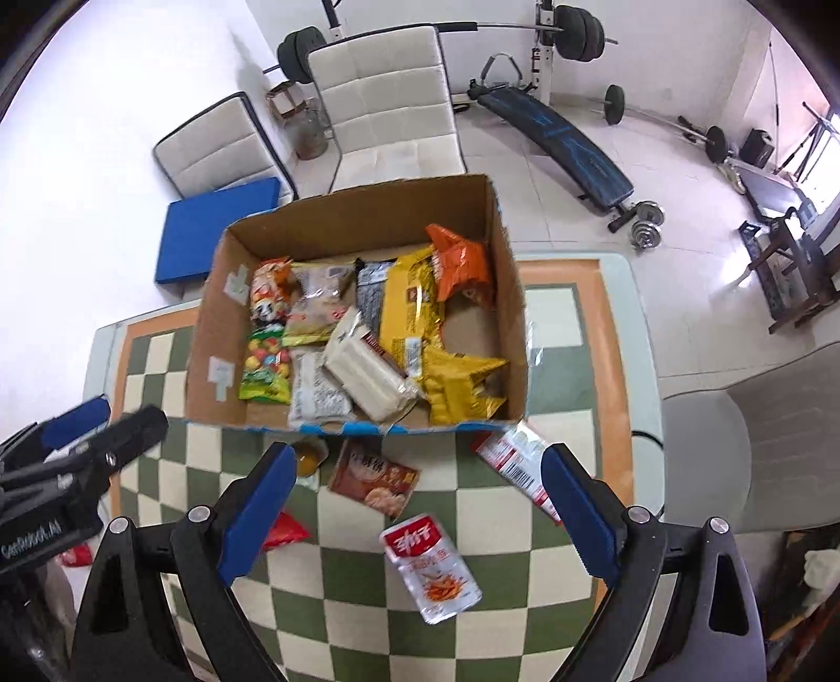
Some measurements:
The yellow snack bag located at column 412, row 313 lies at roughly 318 mm from the camera.
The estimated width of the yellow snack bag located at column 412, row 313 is 62 mm.
